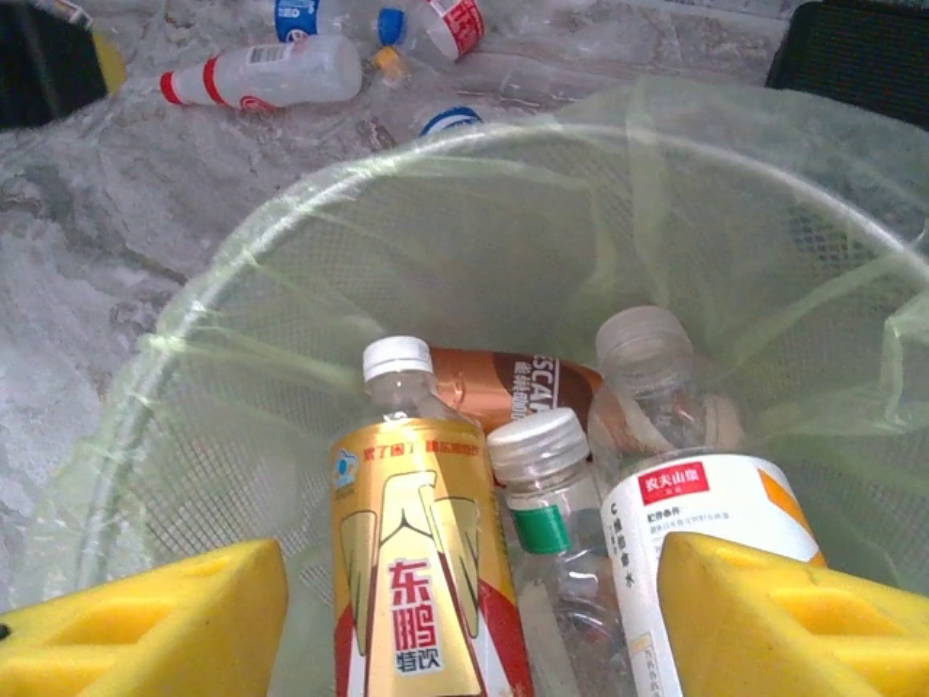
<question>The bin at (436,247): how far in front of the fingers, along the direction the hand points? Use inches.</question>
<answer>5.7 in.</answer>
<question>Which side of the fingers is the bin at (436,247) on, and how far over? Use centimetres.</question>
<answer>Left 1.2 cm.</answer>
